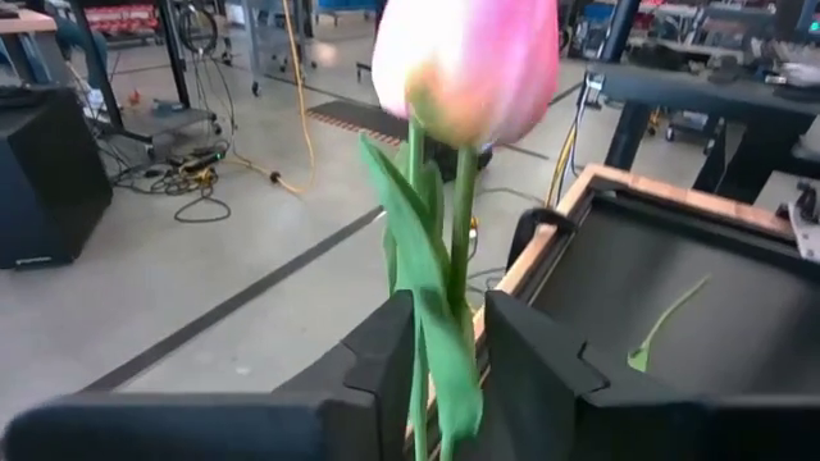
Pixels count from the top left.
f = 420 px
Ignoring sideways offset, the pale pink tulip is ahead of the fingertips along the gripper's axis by 6 mm.
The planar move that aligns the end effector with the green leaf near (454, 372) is 1 mm right and 22 mm down.
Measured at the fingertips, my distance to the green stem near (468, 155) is 40 mm.
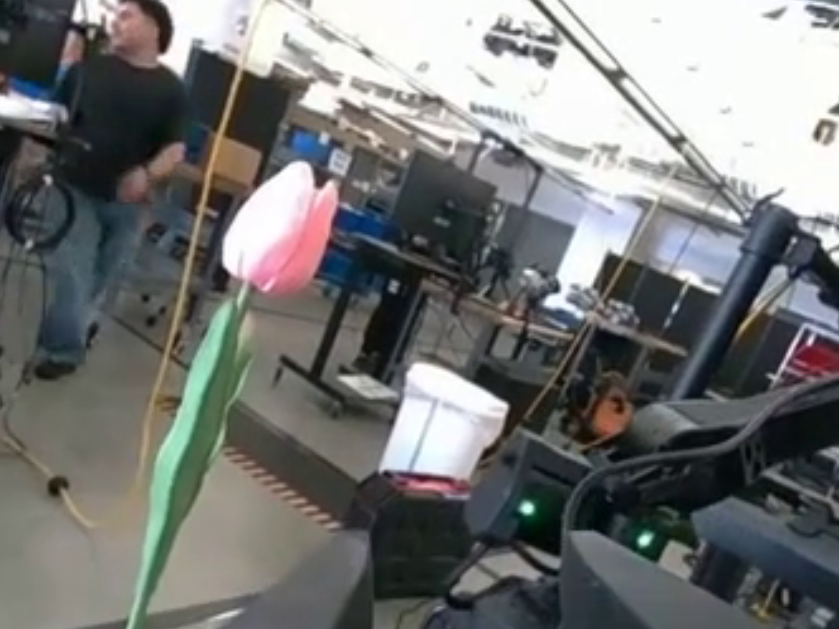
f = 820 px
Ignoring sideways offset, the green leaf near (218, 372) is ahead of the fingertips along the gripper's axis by 153 mm.
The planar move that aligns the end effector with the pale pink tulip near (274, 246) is 50 mm left and 19 mm up.
